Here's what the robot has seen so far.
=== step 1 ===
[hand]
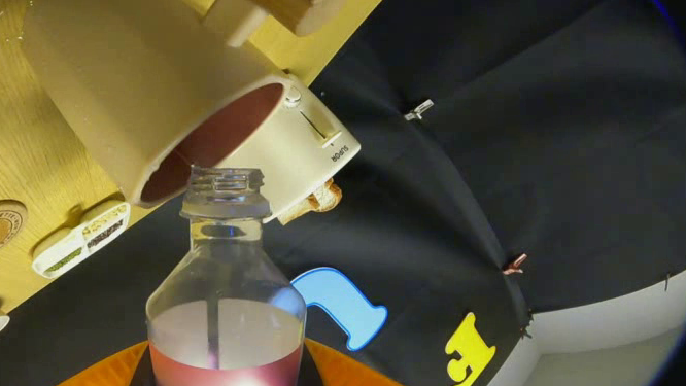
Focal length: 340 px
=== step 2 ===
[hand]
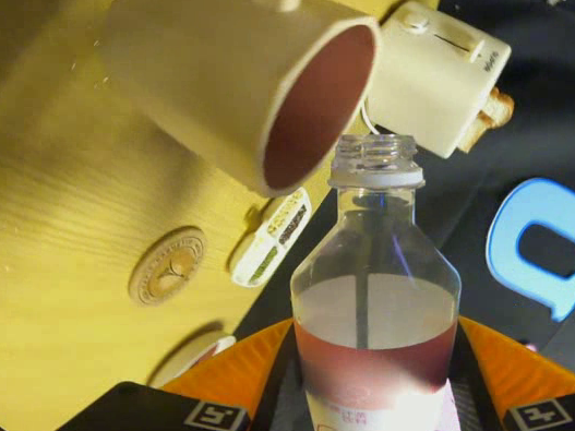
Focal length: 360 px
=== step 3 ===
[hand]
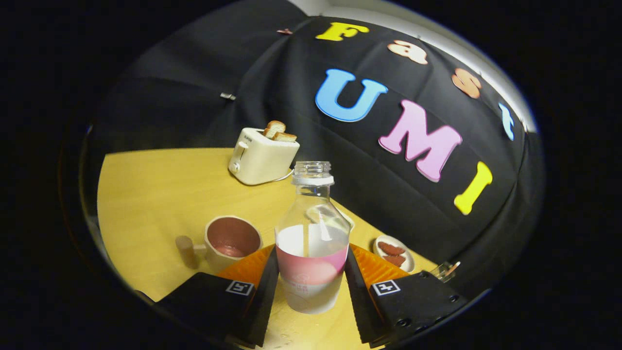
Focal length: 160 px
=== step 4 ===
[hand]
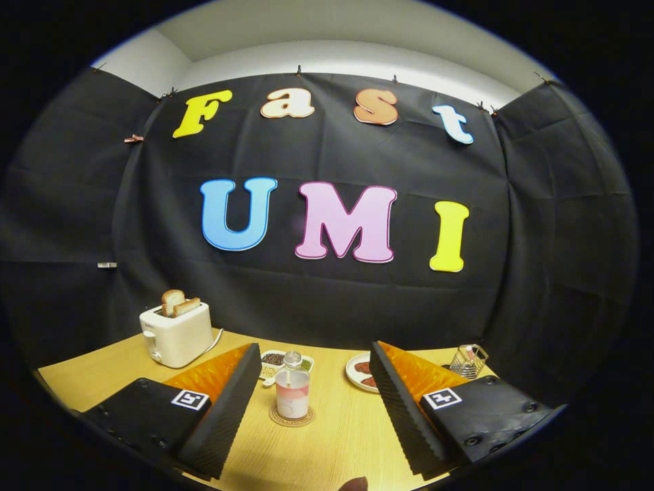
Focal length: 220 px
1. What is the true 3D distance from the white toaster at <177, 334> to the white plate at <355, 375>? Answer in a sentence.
I'd say 0.45 m.
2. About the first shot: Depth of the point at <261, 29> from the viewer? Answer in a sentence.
The camera is 0.28 m from the point at <261, 29>.
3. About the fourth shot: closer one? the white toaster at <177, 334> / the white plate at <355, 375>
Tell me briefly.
The white toaster, I think.
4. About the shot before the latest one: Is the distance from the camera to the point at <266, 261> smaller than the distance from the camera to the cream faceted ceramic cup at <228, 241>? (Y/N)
Y
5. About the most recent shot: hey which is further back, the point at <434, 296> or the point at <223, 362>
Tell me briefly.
The point at <434, 296>.
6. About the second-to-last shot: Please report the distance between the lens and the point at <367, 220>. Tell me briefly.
0.70 m.
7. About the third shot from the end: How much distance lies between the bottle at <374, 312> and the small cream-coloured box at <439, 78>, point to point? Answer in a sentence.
That's roughly 0.34 m.
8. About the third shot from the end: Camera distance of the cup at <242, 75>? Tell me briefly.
Roughly 0.08 m from the viewpoint.
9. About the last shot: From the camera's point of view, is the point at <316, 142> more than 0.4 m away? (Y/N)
Y
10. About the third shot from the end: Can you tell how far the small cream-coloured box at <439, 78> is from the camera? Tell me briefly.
Roughly 0.33 m.
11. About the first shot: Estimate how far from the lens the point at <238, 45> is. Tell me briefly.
About 0.08 m from the camera.
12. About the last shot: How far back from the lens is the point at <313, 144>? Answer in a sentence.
The point at <313, 144> sits about 0.76 m away.
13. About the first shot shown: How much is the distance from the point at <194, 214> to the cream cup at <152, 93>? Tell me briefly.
0.05 m or so.
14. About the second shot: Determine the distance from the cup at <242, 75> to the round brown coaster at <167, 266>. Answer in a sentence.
It comes to 0.20 m.
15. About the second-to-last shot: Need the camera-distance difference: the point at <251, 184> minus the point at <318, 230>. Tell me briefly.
Around 0.35 m, I think.
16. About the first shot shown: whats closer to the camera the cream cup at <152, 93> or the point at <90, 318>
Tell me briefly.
the cream cup at <152, 93>
